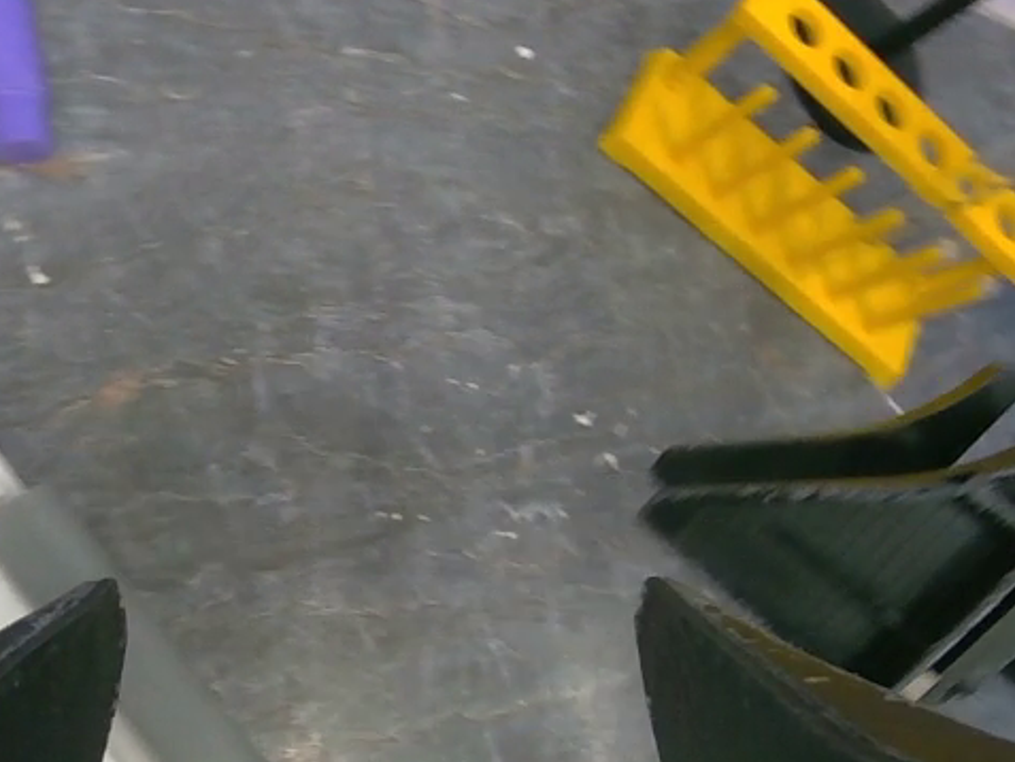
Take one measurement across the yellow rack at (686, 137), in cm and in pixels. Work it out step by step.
Physical size ~ 20.6 cm
Edge pixels: (687, 52), (952, 307)
Size in pixels = sqrt((952 - 687)**2 + (307 - 52)**2) = 368 px
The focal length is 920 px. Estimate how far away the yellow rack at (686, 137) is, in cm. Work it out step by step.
Depth = focal length * physical size / size in pixels = 920 * 20.6 / 368 = 51.5 cm
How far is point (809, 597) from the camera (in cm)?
25.3
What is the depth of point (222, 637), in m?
0.385
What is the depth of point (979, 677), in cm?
23.7
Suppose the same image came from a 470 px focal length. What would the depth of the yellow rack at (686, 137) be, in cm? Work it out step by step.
Depth = focal length * physical size / size in pixels = 470 * 20.6 / 368 = 26.3 cm
